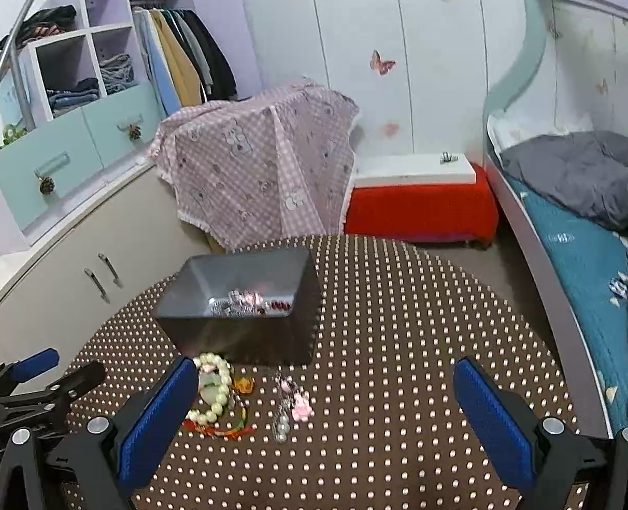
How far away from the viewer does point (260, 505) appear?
0.570ft

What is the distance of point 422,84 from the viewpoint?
52.19 inches

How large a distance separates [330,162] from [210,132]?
50.7 cm

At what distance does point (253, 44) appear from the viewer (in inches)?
52.36

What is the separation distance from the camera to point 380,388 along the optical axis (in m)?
0.240

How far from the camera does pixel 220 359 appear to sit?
0.274 metres

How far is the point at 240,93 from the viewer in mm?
1448

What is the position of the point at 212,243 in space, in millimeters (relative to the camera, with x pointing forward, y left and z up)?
(1263, 415, 51)

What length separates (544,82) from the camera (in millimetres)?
1101

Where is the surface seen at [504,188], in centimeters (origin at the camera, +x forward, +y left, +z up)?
(114.1, -78.7, 28.5)

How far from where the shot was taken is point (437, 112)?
54.79 inches

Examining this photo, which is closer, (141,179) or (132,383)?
(132,383)

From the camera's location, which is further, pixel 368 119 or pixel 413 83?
pixel 368 119

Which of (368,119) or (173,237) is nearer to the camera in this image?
(173,237)

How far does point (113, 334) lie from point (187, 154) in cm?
82.2

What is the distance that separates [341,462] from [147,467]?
0.570ft

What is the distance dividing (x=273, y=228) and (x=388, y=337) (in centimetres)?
84.4

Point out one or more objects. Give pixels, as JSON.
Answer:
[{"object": "pink charm chain", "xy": [291, 401]}]
